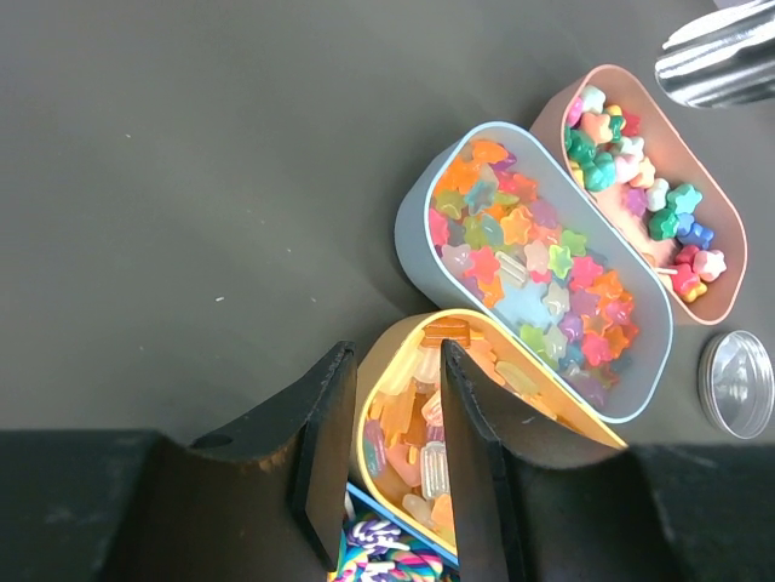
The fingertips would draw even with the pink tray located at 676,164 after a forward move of 0.209m.
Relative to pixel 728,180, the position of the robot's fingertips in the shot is lower.
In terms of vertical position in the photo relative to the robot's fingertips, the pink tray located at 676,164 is further up.
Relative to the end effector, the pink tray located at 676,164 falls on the right.
